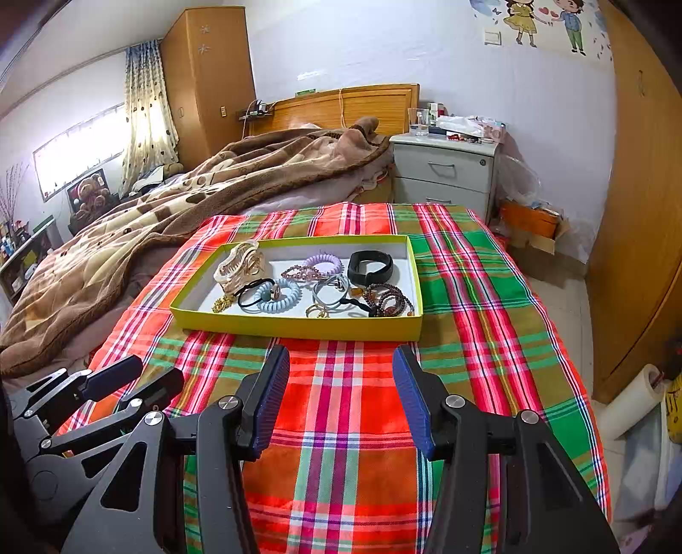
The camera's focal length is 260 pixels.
Input: Find the grey nightstand. Give the pixel, then the depth in centimeters.
Output: (x=443, y=170), 85 centimeters
Input: State how much farther from the camera the surface at (x=369, y=209) is than the surface at (x=272, y=494). [centimeters] A rough figure will do. Digits only.
Output: 33
